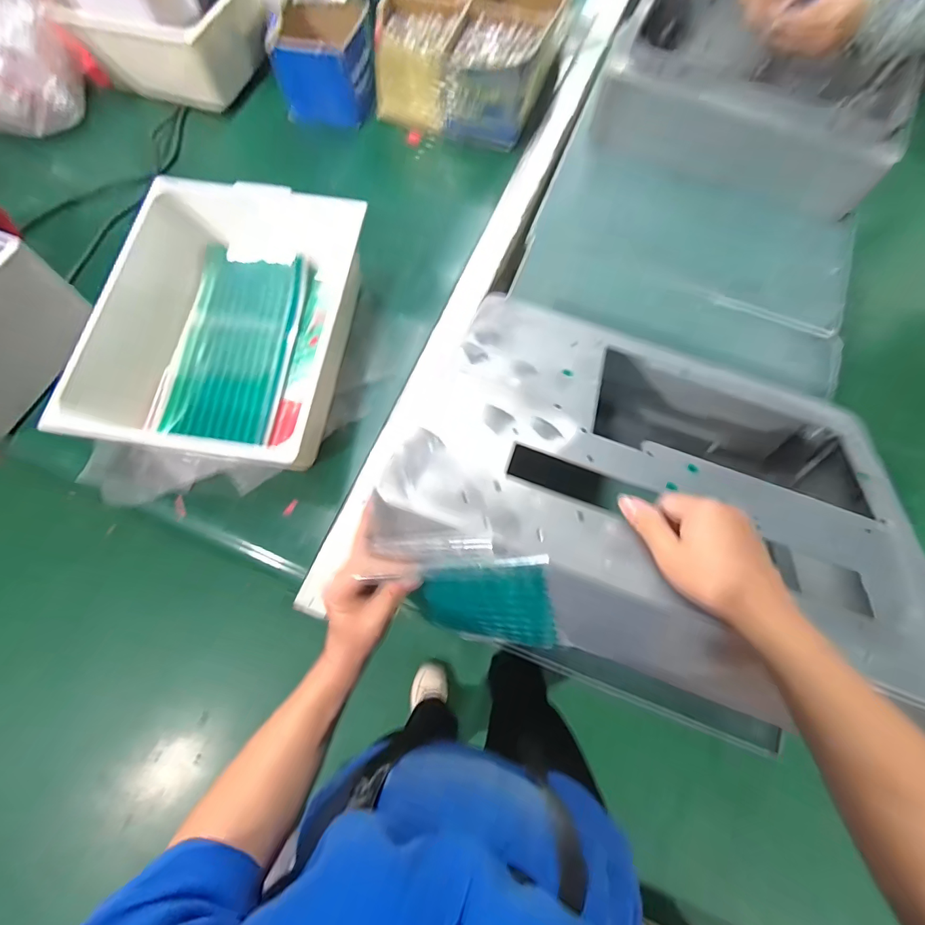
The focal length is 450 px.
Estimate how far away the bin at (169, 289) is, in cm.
58.9
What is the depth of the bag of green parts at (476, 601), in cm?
36.5
